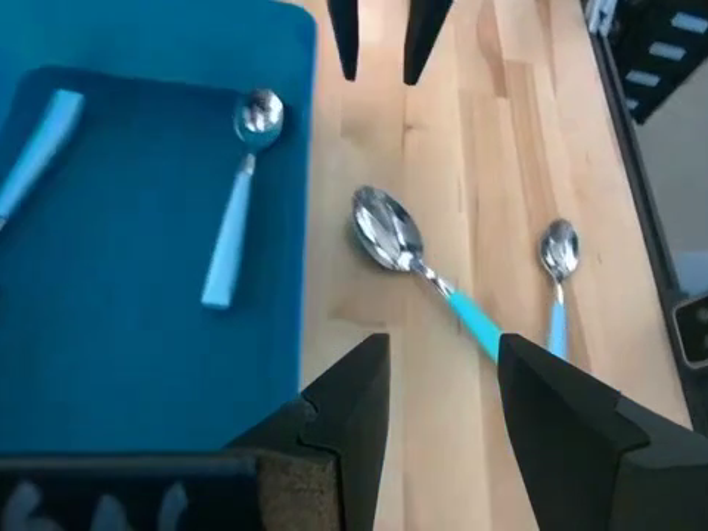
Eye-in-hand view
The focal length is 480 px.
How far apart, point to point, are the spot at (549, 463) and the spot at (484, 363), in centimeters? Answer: 20.6 centimeters
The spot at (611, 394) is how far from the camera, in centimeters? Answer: 7.1 centimeters
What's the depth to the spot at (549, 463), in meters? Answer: 0.075 meters
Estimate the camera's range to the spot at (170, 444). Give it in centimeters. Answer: 23.4 centimeters
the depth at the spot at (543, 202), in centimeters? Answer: 33.5 centimeters
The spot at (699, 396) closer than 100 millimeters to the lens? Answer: nope
